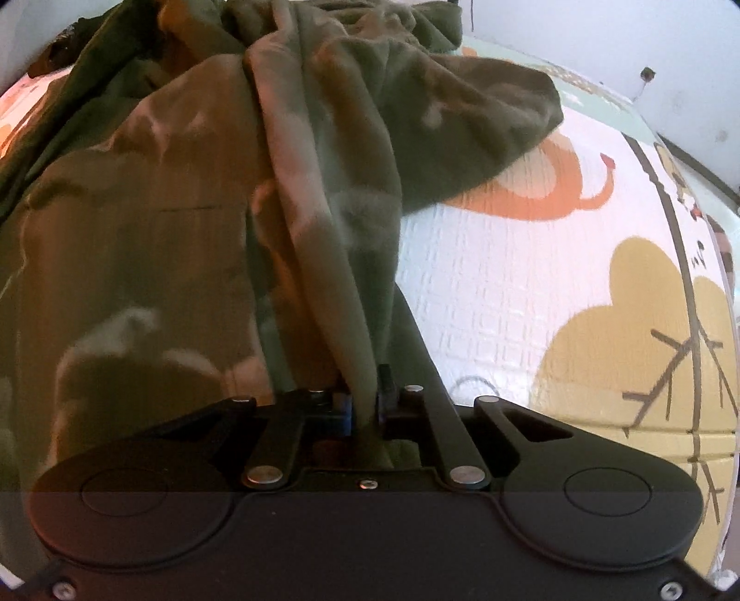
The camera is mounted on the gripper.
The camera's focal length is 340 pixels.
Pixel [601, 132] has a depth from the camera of 318 mm.
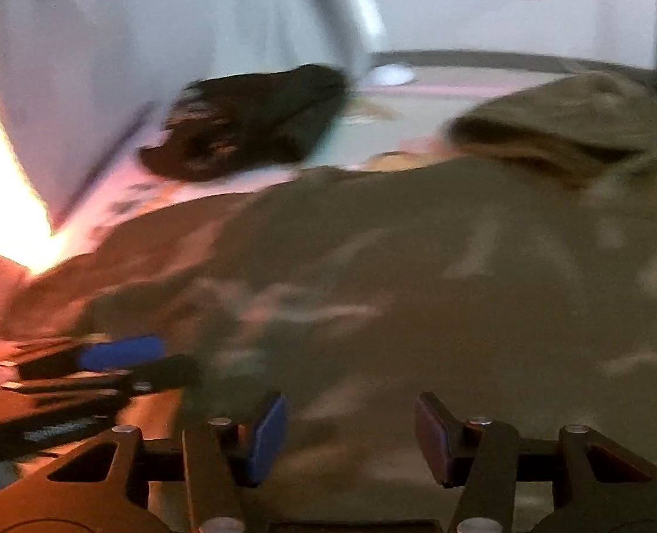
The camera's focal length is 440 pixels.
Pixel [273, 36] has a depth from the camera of 1088 mm.
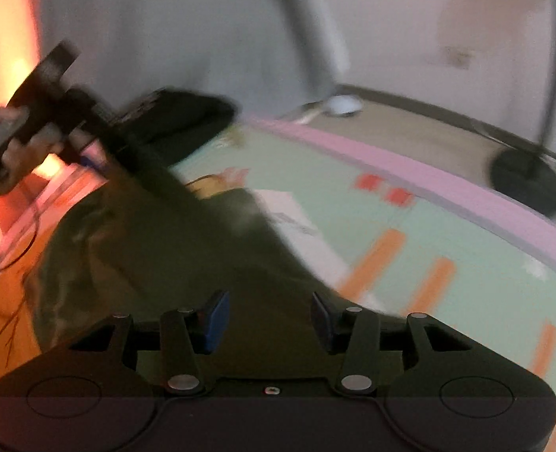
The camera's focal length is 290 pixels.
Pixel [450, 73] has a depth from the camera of 847 mm.
